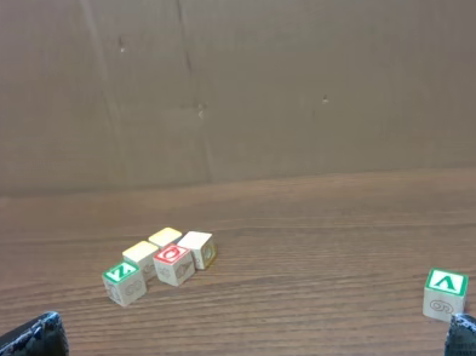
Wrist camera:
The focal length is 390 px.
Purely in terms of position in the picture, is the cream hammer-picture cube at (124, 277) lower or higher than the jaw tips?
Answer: higher
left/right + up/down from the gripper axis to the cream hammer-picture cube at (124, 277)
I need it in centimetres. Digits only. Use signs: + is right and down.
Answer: (-13.1, +17.1)
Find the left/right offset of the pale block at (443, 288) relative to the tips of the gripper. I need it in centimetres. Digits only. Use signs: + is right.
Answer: +15.2
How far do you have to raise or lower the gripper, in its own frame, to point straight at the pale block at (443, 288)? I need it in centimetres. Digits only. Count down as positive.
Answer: +13.0
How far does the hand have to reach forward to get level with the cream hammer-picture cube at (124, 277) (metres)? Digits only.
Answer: 0.248
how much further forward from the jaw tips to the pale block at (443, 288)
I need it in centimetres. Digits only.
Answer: 18.2
